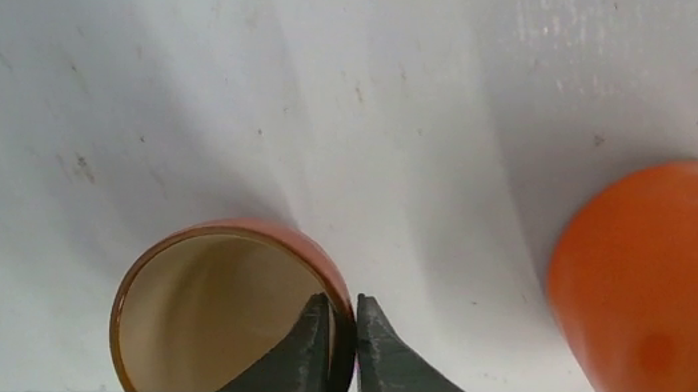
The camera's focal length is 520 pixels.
Input: The orange glazed ceramic mug near 661,274 sits on which side of the fingers, left or right?
Output: right
Input: Range to the orange glazed ceramic mug near 661,274 in inches? Just the number.
Output: 5.4
